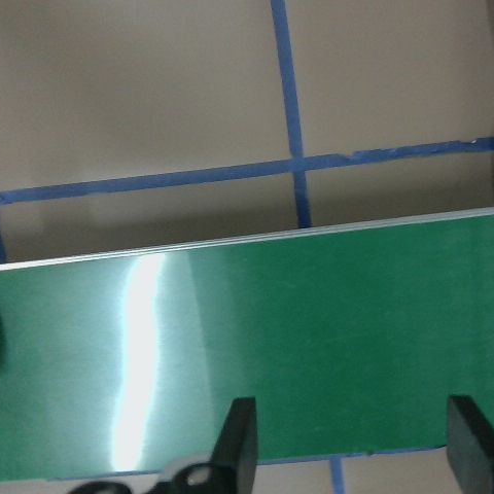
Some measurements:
(1) Advance the TCP 10 inches along its approach direction: would it remain short of the glossy green conveyor belt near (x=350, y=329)? (Y/N)
Solution: N
(2) Is the gripper lined up with the glossy green conveyor belt to within 1 inch? (Y/N)
Solution: Y
